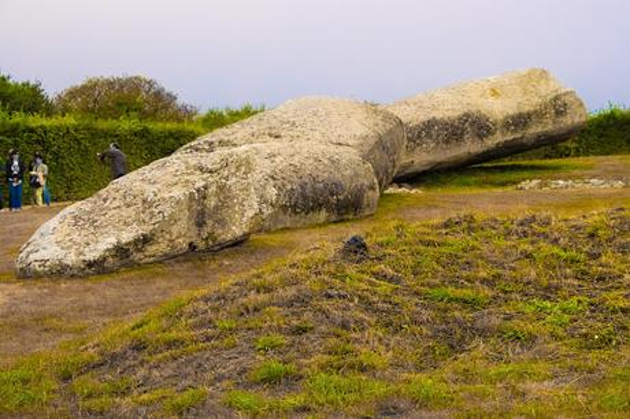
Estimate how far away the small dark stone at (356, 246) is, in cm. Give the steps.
Opposite edges: (341, 249), (368, 249)
Actual size ≈ 34.2 cm
Size in the image = 368 - 341 = 27 px
Focal length ≈ 890 px
Depth = focal length · actual size / size in the image = 890 · 34.2 / 27 = 1127.3 cm
